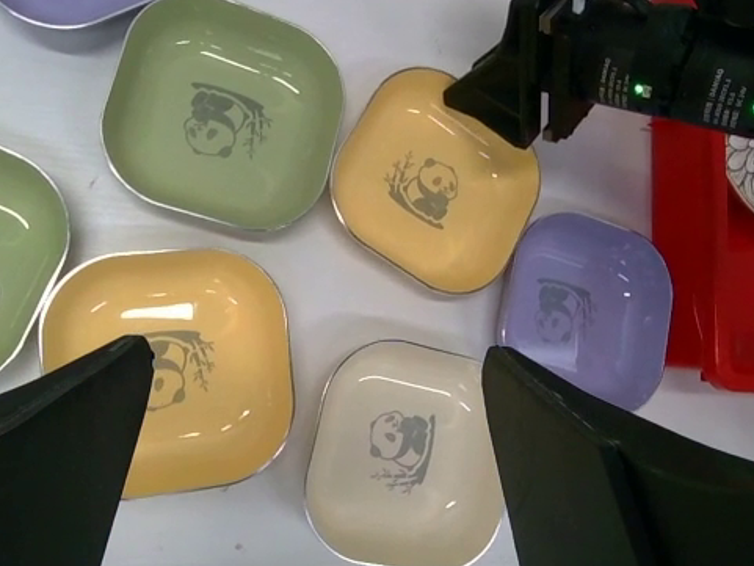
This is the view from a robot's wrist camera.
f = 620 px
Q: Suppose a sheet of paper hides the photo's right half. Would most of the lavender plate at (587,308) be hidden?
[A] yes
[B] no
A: [A] yes
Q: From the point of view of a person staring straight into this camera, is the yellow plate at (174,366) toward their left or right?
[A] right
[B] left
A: [A] right
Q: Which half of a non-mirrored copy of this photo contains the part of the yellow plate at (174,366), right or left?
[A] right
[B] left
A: [B] left
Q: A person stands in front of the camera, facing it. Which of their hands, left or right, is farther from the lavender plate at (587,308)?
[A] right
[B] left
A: [A] right
